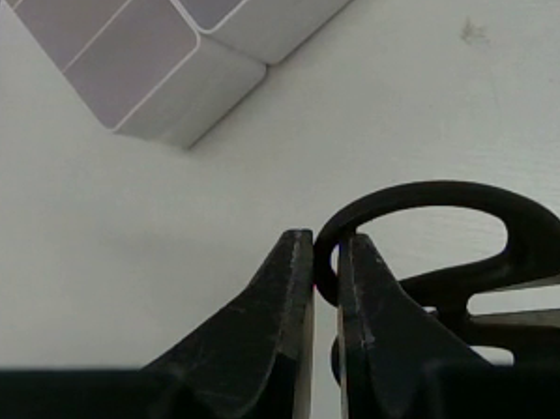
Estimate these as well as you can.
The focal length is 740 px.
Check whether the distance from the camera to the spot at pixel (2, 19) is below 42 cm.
No

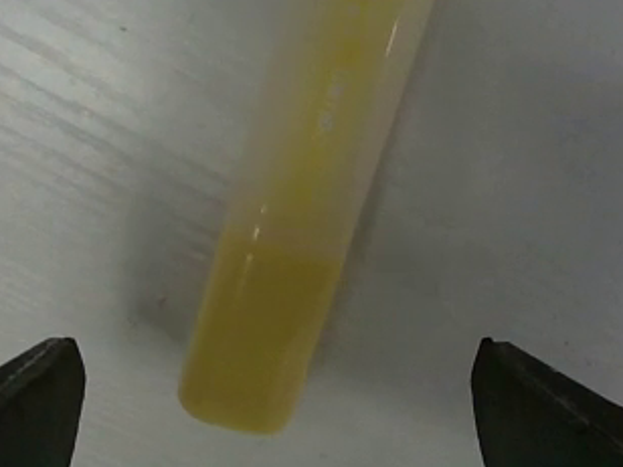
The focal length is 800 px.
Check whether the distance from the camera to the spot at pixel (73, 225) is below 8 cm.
No

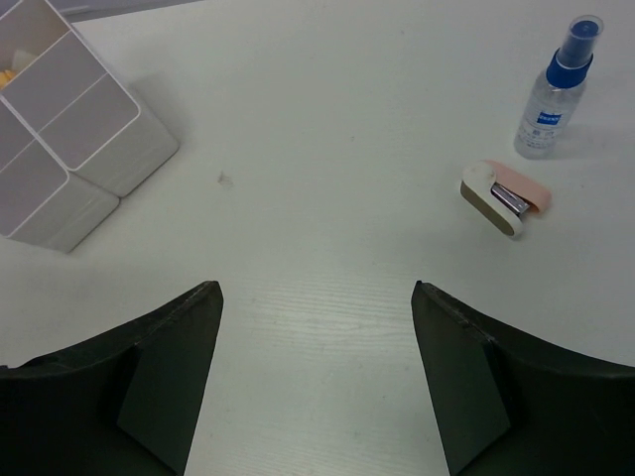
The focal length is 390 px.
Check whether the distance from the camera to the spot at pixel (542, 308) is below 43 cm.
Yes

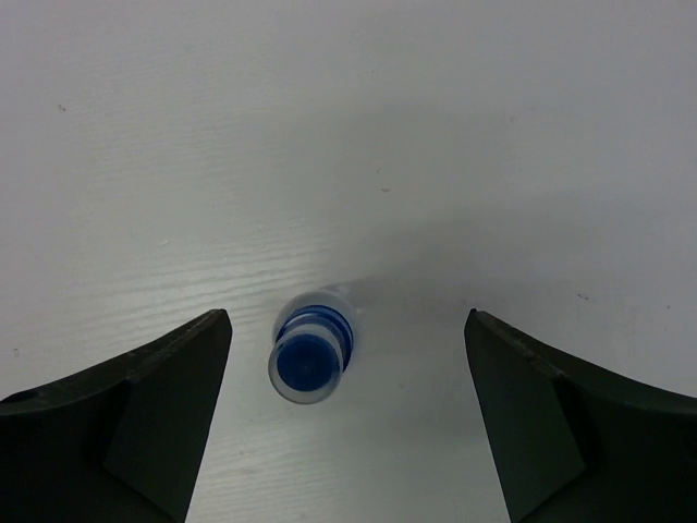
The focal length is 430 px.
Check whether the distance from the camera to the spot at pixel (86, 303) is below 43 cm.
Yes

